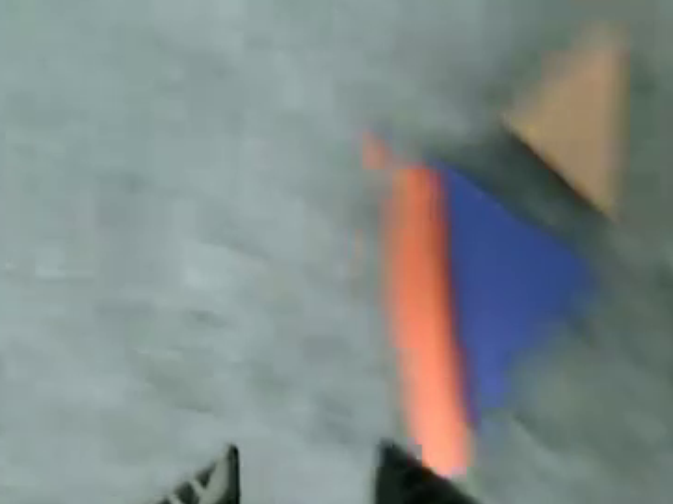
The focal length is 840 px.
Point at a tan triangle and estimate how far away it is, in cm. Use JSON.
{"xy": [569, 116], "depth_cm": 19.2}
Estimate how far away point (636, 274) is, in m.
0.19
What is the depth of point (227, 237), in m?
0.22
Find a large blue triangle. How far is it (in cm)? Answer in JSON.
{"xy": [521, 281], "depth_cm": 18.9}
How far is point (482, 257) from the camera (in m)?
0.19
